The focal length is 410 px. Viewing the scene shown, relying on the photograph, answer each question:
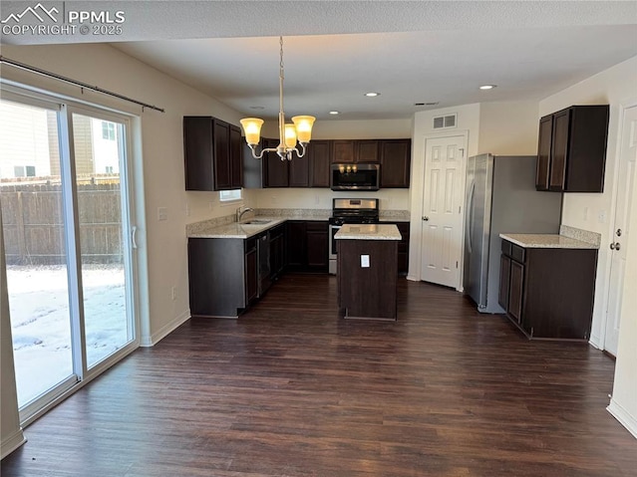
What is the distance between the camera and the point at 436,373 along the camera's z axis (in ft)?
10.4

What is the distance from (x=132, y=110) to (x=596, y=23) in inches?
126

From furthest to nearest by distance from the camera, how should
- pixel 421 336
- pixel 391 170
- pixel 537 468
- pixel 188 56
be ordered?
pixel 391 170 > pixel 421 336 > pixel 188 56 > pixel 537 468

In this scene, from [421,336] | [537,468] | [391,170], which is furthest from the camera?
[391,170]

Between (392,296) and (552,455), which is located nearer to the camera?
(552,455)

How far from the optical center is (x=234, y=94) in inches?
188

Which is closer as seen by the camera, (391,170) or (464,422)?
(464,422)

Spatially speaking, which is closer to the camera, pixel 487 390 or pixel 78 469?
pixel 78 469

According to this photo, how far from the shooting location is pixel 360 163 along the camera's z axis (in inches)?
262

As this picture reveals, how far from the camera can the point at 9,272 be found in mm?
2414

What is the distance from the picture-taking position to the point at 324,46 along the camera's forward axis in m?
3.08

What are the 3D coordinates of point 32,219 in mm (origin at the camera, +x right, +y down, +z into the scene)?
(-1792, -118, 2576)

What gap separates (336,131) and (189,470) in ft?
19.0

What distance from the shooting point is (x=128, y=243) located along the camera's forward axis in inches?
141

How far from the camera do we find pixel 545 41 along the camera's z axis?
2.95 meters

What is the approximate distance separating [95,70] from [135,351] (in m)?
2.31

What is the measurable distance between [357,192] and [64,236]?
4.93 m

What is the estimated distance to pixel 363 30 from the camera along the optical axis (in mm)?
1854

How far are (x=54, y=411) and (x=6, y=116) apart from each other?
1849 mm

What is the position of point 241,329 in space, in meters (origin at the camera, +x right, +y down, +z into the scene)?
(-0.78, 0.93, 4.20)

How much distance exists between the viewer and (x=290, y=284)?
604cm

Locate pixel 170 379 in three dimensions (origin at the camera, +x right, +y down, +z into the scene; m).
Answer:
(-1.11, 1.07, 3.10)

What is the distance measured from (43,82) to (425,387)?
320 cm
